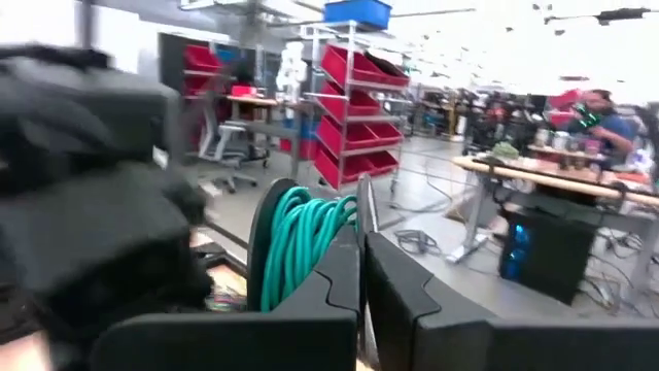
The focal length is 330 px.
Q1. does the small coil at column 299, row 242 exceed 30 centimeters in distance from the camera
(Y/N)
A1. N

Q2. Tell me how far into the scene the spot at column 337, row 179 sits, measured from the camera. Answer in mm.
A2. Estimated at 3259 millimeters.

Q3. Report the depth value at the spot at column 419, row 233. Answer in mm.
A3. It's about 2920 millimeters away.

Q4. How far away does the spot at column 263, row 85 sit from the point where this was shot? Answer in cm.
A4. 401.9 centimeters.

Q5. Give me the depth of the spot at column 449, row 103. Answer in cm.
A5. About 513.6 centimeters.

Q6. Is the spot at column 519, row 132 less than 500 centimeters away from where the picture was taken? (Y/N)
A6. Y

